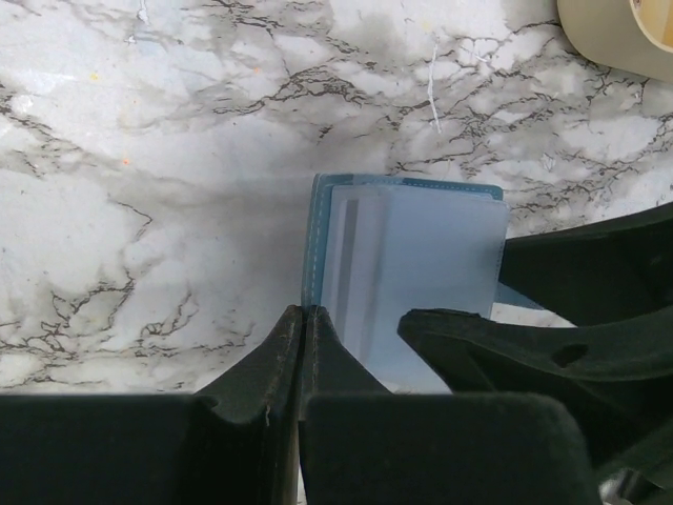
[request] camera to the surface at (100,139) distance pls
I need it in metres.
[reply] 0.171 m
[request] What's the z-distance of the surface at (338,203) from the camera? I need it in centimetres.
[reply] 14.6 cm
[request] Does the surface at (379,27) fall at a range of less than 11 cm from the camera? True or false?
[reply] false
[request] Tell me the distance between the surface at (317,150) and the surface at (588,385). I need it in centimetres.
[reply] 13.9 cm
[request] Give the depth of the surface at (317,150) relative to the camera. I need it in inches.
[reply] 8.0 in
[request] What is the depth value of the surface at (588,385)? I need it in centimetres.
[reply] 11.6 cm
